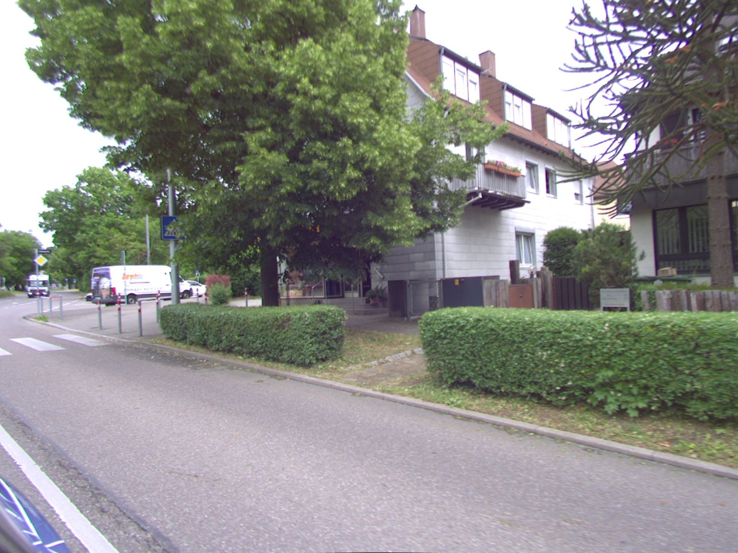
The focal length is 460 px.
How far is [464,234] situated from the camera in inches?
620

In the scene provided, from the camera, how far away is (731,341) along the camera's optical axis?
3.73m

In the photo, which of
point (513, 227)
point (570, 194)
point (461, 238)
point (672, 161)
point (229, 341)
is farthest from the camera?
point (570, 194)

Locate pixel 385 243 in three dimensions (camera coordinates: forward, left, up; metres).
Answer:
(8.64, -0.33, 0.61)

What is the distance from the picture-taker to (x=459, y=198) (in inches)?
465

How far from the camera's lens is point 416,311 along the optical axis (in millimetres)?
14077

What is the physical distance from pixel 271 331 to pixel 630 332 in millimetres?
5431

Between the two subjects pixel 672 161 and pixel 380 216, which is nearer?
pixel 380 216

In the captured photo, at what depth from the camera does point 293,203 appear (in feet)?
26.9

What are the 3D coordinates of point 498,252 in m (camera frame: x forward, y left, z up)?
(17.33, -4.93, 0.88)

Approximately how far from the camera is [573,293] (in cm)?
1278

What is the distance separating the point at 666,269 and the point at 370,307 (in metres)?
8.78

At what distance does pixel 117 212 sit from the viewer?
182 ft

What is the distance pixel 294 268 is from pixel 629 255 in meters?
7.14

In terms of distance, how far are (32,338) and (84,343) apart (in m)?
2.76

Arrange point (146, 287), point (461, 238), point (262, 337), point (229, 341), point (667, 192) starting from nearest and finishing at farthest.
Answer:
point (262, 337), point (229, 341), point (667, 192), point (461, 238), point (146, 287)

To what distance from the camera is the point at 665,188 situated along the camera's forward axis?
11496 mm

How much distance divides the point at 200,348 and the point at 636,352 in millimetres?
8113

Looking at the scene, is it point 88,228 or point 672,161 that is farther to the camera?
point 88,228

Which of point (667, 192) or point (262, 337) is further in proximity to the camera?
point (667, 192)

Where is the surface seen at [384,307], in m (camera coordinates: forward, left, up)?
(16.19, -0.57, -1.07)

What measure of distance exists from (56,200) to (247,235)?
53.2m

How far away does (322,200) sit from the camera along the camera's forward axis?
27.8ft
